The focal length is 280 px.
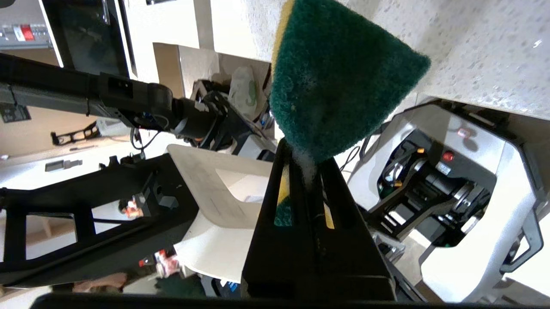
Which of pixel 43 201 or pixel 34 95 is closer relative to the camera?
pixel 43 201

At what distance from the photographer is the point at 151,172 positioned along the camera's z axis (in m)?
0.295

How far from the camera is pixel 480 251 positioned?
0.821 metres

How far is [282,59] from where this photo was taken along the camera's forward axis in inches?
3.78

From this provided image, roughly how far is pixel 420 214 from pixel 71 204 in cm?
86.3

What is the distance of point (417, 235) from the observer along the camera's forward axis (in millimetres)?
1012

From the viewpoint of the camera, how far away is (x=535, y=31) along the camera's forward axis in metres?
0.173

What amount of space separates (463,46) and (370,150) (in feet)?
2.878

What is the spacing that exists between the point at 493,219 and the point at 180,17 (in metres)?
0.981

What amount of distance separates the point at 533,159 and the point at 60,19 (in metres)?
1.642

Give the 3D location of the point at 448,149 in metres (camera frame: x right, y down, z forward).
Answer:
(0.509, -0.015, 0.823)

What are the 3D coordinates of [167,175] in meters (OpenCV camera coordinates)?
(-0.110, 0.021, 0.282)

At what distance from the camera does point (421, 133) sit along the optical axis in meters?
0.885

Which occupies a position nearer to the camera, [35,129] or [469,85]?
[469,85]

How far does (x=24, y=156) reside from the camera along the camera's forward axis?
110.83 inches

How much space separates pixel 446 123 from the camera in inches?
31.89

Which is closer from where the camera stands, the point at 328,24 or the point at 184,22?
the point at 328,24

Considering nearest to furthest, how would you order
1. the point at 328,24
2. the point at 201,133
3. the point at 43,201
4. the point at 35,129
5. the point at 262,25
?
1. the point at 328,24
2. the point at 43,201
3. the point at 262,25
4. the point at 201,133
5. the point at 35,129

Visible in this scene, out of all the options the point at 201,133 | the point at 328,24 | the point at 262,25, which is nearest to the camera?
the point at 328,24

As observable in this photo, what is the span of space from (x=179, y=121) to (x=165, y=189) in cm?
34.7

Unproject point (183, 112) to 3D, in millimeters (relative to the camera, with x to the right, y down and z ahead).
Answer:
(-195, -89, 587)

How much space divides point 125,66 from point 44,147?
2.298 m

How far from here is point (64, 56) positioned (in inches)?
46.37
